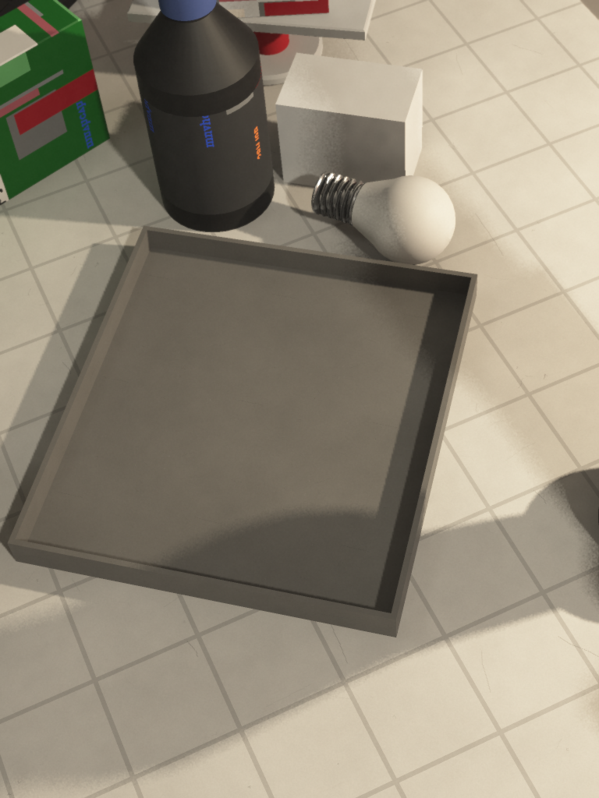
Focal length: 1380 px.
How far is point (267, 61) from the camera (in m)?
0.882
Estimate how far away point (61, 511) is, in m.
0.698
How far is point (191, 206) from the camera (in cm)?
79.4
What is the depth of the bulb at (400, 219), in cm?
81.2
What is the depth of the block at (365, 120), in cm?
82.4
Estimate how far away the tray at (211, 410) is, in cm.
72.5
